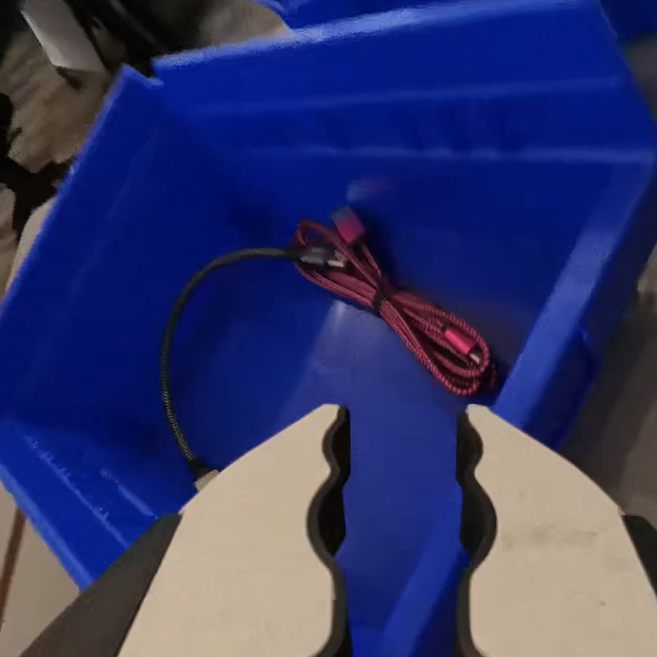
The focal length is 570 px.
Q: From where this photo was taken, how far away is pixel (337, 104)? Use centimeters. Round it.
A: 26 centimeters
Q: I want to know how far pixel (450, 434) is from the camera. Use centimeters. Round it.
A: 24 centimeters
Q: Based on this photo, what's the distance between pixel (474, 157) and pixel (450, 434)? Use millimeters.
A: 110 millimeters
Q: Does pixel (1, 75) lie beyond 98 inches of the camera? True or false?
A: true
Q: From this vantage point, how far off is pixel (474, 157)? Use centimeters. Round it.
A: 24 centimeters
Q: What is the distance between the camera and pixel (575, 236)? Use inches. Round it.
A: 9 inches
